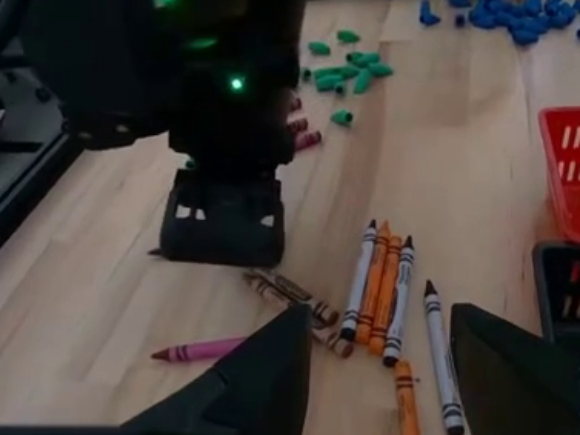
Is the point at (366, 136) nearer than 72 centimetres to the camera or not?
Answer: Yes.
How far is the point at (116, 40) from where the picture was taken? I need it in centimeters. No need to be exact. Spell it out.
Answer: Seventeen centimetres.
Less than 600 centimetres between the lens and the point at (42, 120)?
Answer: Yes.
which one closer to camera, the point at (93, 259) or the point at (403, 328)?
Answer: The point at (403, 328).
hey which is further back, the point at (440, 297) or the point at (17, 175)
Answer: The point at (17, 175).
